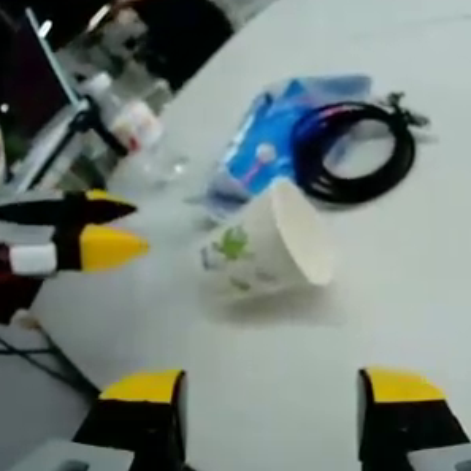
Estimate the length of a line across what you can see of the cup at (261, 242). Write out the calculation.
Real size: about 6.3 cm
Endpoints: (253, 198), (272, 296)
Apparent size = sqrt((272 - 253)^2 + (296 - 198)^2) = 100 px
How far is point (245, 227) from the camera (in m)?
0.203
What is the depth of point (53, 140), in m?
0.516
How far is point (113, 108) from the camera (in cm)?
37.7
